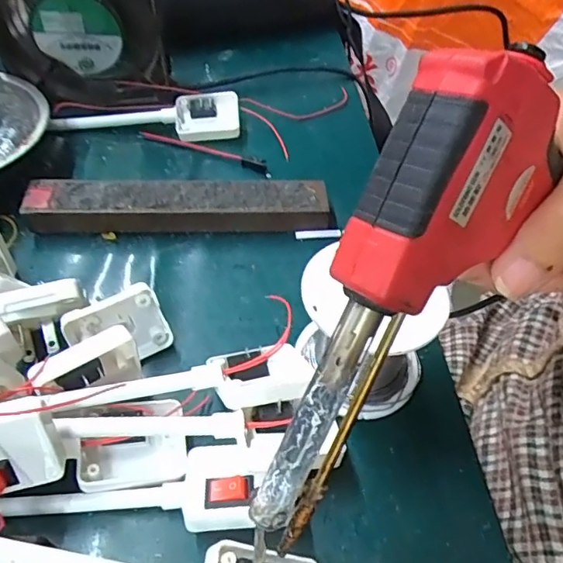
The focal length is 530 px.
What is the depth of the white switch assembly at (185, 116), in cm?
40.0
